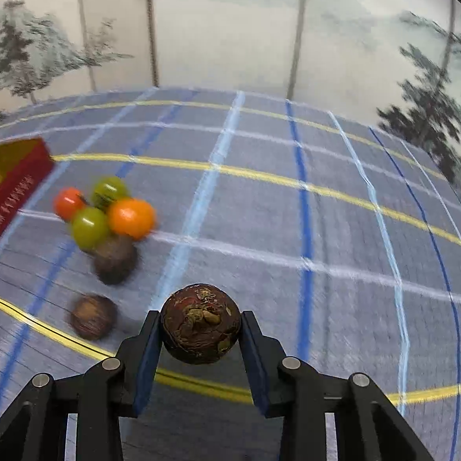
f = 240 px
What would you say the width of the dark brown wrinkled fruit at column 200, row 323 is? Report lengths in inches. 1.4 in.
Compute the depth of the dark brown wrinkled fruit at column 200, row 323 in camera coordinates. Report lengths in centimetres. 10.2 cm.
